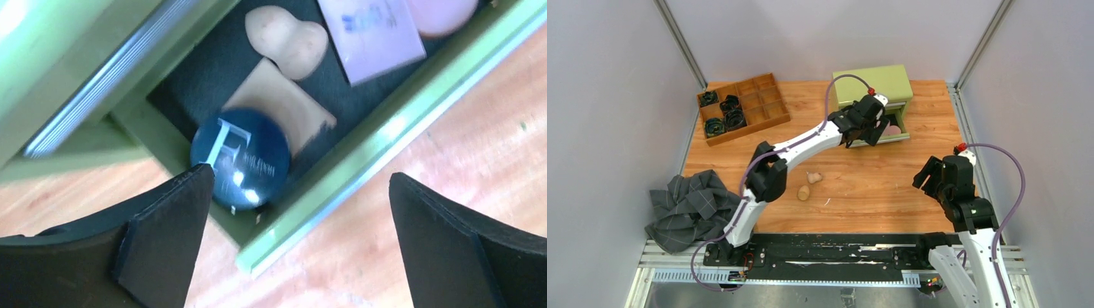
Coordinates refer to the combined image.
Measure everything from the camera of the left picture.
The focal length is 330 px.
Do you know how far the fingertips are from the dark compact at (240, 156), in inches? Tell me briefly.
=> approx 2.7in
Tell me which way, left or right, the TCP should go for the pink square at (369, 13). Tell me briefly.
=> Right.
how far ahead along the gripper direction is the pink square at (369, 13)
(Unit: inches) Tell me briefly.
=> Roughly 4.4in.
